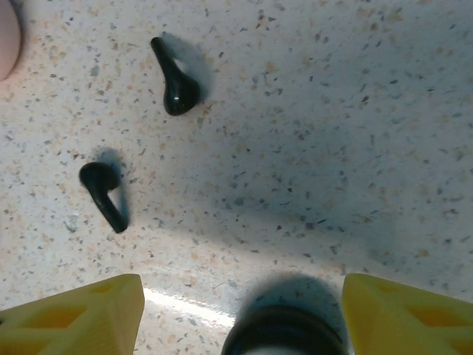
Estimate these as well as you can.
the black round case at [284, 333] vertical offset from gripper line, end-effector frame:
2.3 centimetres down.
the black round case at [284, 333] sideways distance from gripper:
1.6 centimetres to the right.
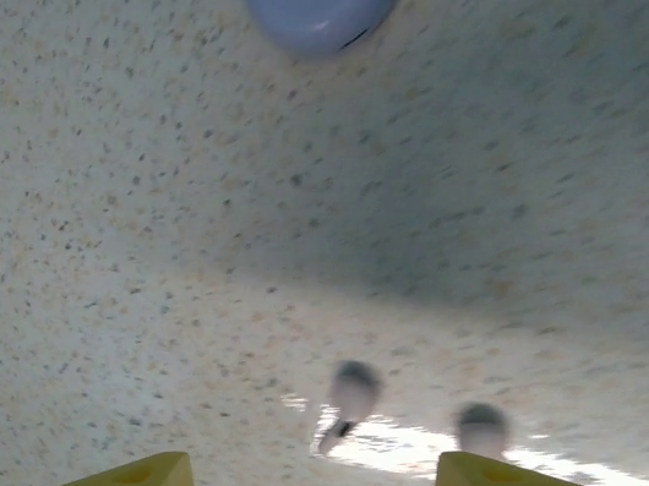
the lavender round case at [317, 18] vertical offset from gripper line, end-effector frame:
8.4 centimetres up.
